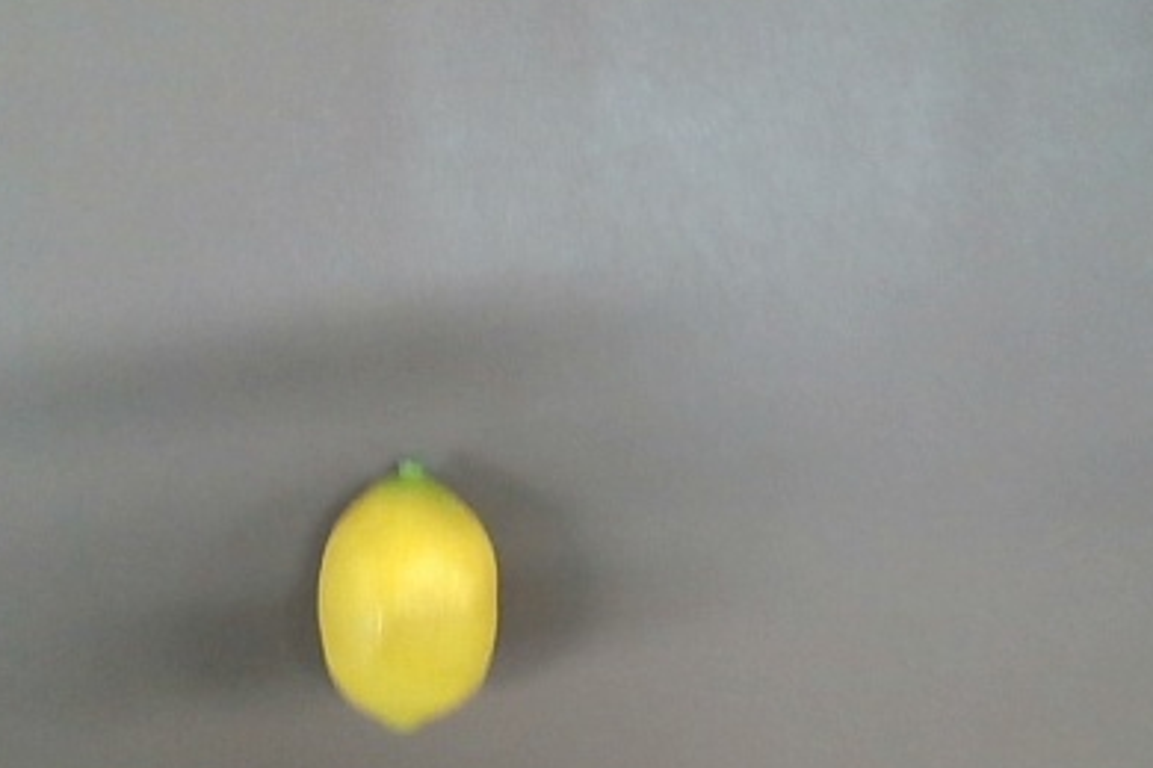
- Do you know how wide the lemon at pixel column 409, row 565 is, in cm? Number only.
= 5.8
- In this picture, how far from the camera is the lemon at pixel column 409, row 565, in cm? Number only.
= 38.1
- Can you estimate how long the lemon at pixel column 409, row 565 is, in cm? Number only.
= 9.6
